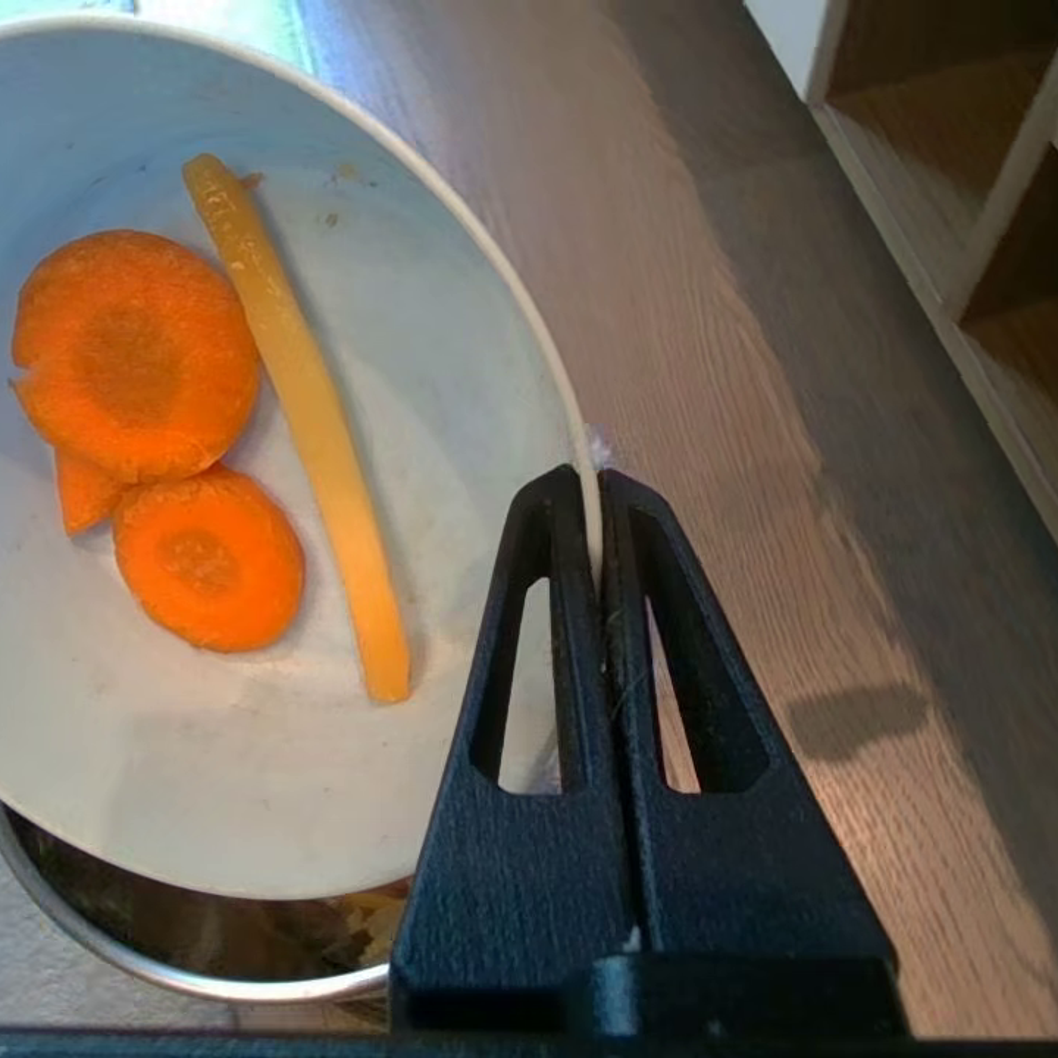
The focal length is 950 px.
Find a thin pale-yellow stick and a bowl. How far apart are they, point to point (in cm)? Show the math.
Thin pale-yellow stick: pixel (284, 340), depth ≈ 15.4 cm
Bowl: pixel (219, 769), depth ≈ 16.7 cm
Offset across the image ≈ 7.5 cm
Depth offset = 16.7 - 15.4 = 1.3 cm
Straight-line distance = sqrt(offset across the image^2 + depth offset^2) = sqrt(7.5^2 + 1.3^2) = 7.6 cm
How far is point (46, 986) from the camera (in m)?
0.51
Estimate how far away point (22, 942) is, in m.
0.53
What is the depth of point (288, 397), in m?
0.16
